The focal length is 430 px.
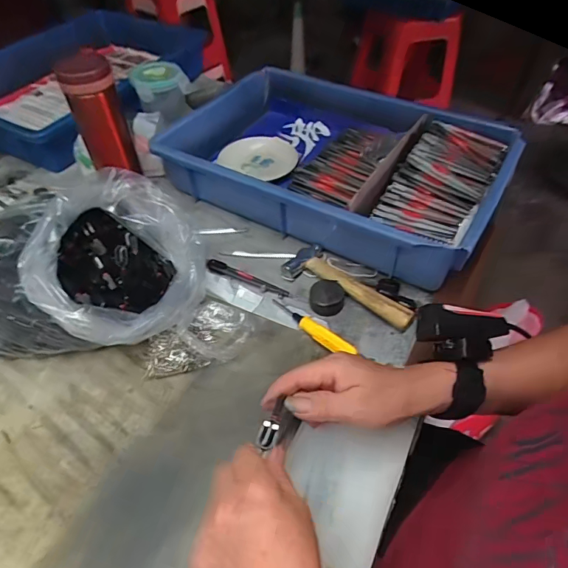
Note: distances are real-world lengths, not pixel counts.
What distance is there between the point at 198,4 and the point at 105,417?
2.668m

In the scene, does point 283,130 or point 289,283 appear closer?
point 289,283

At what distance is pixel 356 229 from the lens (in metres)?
0.463

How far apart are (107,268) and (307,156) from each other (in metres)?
0.357

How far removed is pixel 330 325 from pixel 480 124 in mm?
375

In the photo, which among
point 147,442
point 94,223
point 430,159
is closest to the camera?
point 147,442

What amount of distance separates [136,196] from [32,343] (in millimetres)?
188

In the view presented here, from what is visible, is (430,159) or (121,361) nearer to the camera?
(121,361)

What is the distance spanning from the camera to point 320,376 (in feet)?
1.089

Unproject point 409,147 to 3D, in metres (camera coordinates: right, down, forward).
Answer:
(0.169, -0.182, 0.570)

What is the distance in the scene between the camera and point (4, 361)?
442mm

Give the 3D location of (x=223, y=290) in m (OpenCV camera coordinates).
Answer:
(-0.071, 0.007, 0.504)

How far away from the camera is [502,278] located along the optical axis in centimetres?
140.5

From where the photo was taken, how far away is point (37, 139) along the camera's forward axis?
0.619m

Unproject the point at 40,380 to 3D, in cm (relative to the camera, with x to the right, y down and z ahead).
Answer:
(-24.5, 9.7, 42.8)

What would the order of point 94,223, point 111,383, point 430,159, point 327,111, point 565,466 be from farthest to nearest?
point 327,111, point 430,159, point 94,223, point 111,383, point 565,466

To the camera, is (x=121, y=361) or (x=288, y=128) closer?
(x=121, y=361)

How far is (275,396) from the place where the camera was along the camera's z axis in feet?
1.122

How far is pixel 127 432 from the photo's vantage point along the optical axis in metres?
0.392

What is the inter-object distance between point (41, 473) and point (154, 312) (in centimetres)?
16.7

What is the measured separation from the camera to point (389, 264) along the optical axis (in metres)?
0.486

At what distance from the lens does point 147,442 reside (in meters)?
0.385

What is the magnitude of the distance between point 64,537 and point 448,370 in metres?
0.331
